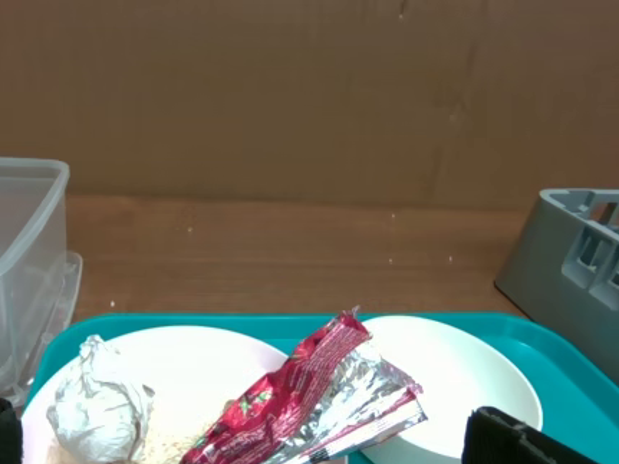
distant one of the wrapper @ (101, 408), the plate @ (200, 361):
The plate.
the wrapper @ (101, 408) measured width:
0.05m.
